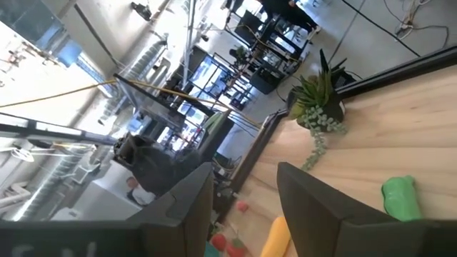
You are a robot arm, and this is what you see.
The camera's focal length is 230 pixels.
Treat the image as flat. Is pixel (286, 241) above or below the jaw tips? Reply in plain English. Pixel (286, 241) appears below the jaw tips in the image.
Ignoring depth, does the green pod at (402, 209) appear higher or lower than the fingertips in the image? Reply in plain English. In the image, the green pod at (402, 209) appears lower than the fingertips.
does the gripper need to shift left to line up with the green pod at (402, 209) no
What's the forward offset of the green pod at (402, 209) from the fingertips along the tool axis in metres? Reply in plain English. Counting only the direction the gripper points, the green pod at (402, 209) is ahead of the jaw tips by 0.090 m.
